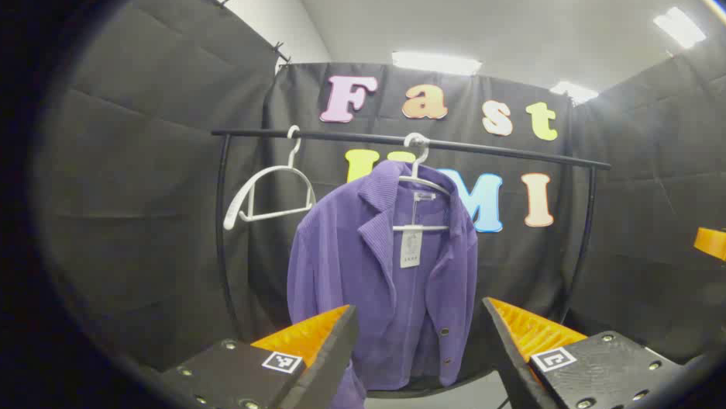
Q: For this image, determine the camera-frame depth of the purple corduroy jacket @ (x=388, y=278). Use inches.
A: That's 14.2 inches.
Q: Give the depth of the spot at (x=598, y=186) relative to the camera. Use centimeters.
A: Somewhere near 82.0 centimeters.
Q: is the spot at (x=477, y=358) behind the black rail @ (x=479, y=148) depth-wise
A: Yes
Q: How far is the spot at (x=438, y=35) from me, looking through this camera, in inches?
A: About 81.2 inches from the camera.
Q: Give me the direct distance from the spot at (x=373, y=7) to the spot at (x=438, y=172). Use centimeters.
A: It comes to 245.8 centimeters.
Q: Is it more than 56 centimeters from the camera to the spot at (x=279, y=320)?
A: Yes
